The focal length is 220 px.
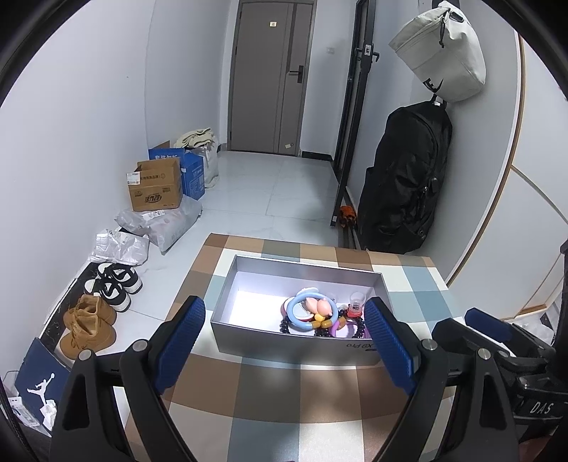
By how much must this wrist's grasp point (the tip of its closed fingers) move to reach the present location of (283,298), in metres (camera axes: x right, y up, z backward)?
(0.000, -0.039, -0.151)

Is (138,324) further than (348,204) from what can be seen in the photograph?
No

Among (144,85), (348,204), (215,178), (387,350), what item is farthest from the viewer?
(215,178)

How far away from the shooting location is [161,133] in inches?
44.37

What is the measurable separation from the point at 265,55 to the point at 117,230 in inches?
85.58

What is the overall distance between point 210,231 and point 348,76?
1898mm

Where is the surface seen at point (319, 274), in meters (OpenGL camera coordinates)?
(0.043, -0.038, -0.256)

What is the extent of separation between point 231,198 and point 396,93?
1154mm

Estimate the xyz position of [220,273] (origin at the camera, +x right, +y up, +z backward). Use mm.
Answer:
(-90, -45, -306)

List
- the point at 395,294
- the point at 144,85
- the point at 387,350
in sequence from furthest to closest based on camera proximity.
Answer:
1. the point at 144,85
2. the point at 395,294
3. the point at 387,350

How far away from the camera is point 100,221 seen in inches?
29.46

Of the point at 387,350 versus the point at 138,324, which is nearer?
the point at 387,350

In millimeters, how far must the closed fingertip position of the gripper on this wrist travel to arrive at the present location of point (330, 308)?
131

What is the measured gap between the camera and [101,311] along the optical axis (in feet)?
1.733

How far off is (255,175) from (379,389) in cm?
177.7

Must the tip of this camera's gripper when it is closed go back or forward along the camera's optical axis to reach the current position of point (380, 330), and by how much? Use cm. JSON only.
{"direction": "back", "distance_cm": 4.3}

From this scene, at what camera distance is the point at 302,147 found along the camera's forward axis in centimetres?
231.7

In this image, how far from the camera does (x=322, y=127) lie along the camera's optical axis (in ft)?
7.064

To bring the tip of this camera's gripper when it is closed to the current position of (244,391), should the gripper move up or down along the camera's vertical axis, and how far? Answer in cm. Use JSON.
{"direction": "down", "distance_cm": 11.2}

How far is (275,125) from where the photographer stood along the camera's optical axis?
218.8 cm

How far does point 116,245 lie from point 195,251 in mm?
383

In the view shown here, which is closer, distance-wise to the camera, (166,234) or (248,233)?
(166,234)

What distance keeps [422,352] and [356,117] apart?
1.021 meters

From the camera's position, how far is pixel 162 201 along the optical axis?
950mm

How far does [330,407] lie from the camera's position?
16.9cm

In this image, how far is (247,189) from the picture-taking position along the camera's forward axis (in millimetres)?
1535

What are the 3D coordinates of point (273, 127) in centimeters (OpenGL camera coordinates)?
(-10.8, 127.7, -219.9)
